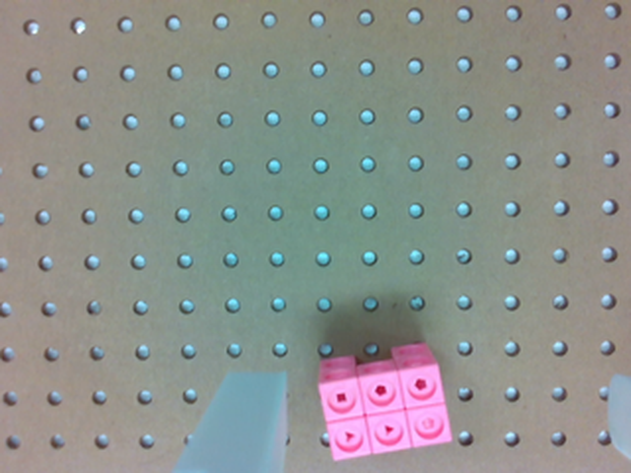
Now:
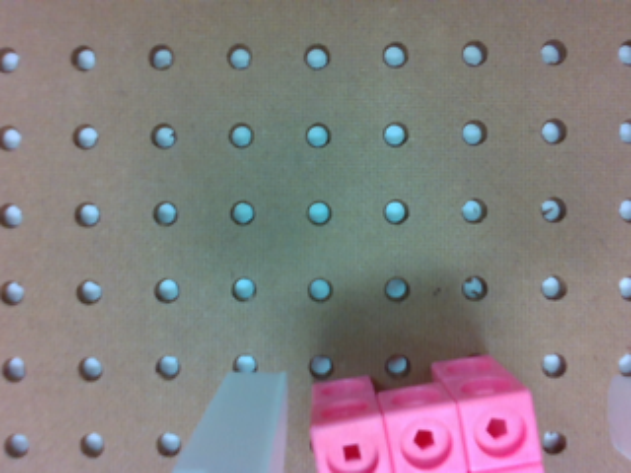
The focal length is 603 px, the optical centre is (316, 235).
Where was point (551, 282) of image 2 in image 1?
[463, 299]
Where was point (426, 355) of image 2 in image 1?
[388, 343]
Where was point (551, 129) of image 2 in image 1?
[463, 207]
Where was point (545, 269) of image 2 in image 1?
[459, 291]
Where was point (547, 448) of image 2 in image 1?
[461, 397]
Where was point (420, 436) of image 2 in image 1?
[379, 388]
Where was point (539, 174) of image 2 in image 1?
[455, 235]
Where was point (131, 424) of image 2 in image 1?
[212, 384]
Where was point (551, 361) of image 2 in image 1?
[463, 346]
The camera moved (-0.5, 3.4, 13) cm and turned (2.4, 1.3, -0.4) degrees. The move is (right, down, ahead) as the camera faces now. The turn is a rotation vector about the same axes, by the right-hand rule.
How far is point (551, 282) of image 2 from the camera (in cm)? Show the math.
Same point in image 1: (463, 299)
Lens distortion: small
With the camera's turn undone = (463, 299) rotated by (-2.4, -1.3, 0.4) degrees = (449, 325)
Shift in x = 449 − 551 = -102 px
Pixels from centre = 449 − 316 = 133 px
Depth = (focal length × move right − pixels from centre × move ahead) / shift = (603 × (-0.5) − 133 × 13) / (-102) = (-301.5 − 1729) / (-102) = -2030.5 / (-102) = 19.9 cm
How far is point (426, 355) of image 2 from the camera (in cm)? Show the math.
Same point in image 1: (388, 343)
Lens distortion: small
With the camera's turn undone = (388, 343) rotated by (-2.4, -1.3, 0.4) degrees = (374, 369)
Shift in x = 374 − 426 = -52 px
Pixels from centre = 374 − 316 = 58 px
Depth = (focal length × move right − pixels from centre × move ahead) / shift = (603 × (-0.5) − 58 × 13) / (-52) = (-301.5 − 754) / (-52) = -1055.5 / (-52) = 20.3 cm
